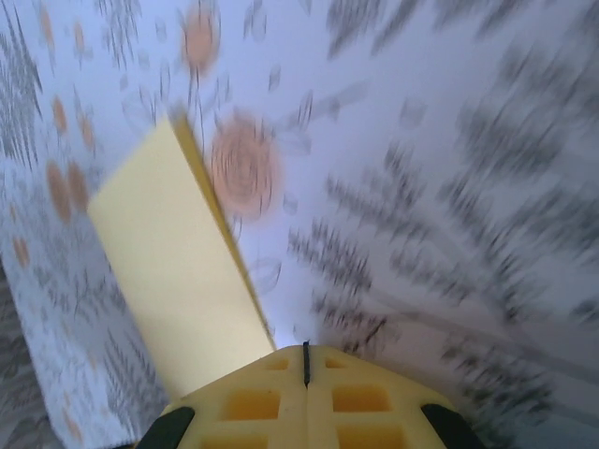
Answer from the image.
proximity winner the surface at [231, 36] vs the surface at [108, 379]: the surface at [231, 36]
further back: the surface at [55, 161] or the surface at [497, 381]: the surface at [55, 161]
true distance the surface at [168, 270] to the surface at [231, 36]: 9.0 cm
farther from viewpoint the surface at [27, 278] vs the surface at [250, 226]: the surface at [27, 278]
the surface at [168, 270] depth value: 14.2 cm
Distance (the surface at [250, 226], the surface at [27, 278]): 39.3 cm
